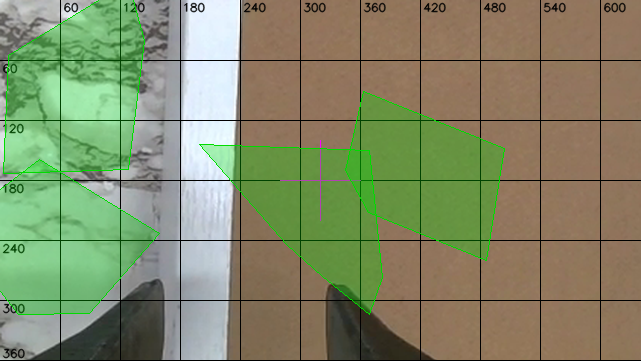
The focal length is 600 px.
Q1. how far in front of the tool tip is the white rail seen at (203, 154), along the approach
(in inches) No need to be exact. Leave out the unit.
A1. 2

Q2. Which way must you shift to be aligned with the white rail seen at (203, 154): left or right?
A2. left

